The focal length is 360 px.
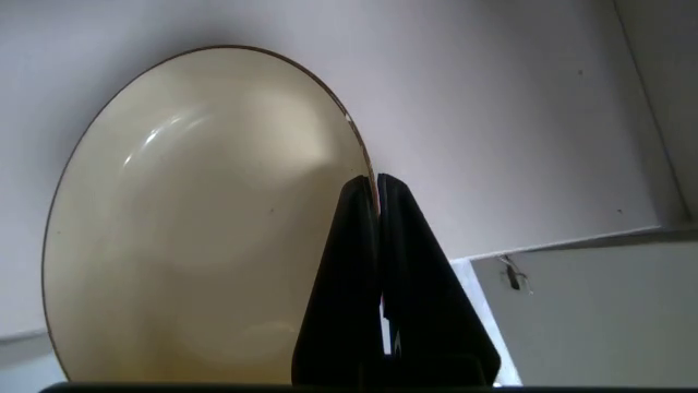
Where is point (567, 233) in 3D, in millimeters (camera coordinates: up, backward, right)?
(-22, -210, 130)

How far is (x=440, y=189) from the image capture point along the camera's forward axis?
21.6cm

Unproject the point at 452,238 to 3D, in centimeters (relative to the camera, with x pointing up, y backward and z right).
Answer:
(-2.5, -21.1, 6.2)

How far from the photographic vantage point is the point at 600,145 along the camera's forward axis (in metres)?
0.211

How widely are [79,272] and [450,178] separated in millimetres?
202

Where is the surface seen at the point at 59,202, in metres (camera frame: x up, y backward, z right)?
(-0.003, -0.166, -0.136)

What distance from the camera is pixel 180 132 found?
183 mm

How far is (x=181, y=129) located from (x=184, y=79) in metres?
0.026

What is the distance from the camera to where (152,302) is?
18.0cm

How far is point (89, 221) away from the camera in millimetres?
173

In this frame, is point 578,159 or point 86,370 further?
point 578,159

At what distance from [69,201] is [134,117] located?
0.050 m

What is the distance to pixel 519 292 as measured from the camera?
37.0cm

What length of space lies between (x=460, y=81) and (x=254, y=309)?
17.6cm

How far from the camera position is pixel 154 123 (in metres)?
0.179

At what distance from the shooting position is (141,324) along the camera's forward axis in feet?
0.574

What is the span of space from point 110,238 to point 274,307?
0.292 ft

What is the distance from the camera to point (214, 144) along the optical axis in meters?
0.183

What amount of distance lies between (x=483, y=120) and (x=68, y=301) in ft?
0.788

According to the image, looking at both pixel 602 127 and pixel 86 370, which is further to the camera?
pixel 602 127
